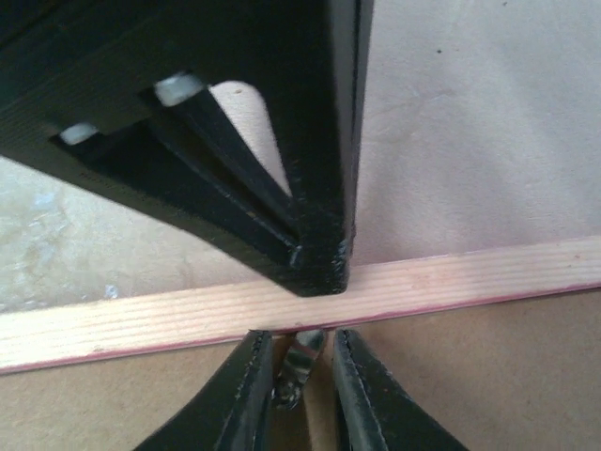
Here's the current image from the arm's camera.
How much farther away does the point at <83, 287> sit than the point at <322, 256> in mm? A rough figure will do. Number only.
37
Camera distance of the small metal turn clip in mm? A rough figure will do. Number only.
98
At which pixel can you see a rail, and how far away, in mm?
<450, 281>, 106 mm
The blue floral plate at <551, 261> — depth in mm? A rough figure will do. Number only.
can't see any blue floral plate
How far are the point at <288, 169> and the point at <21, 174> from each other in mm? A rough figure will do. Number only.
126
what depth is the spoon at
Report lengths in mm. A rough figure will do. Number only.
no spoon visible
